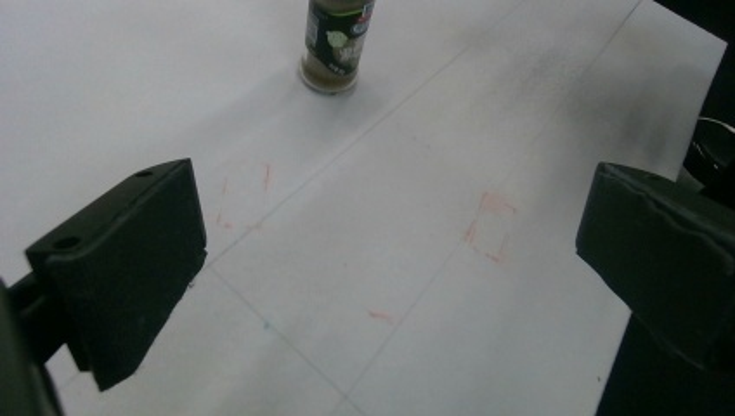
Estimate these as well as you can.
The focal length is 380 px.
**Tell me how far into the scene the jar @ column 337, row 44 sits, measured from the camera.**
Around 22.4 centimeters.

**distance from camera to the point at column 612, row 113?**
Around 32.8 centimeters.

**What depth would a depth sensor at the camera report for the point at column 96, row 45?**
Around 23.7 centimeters.

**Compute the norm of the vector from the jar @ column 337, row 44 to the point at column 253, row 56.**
Around 7.3 centimeters.

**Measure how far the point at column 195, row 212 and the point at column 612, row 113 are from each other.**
Around 36.1 centimeters.

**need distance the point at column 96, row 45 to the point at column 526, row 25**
Around 35.7 centimeters.

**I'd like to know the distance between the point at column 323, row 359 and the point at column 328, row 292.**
Around 3.3 centimeters.

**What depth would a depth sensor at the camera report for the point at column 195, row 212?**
Around 8.5 centimeters.

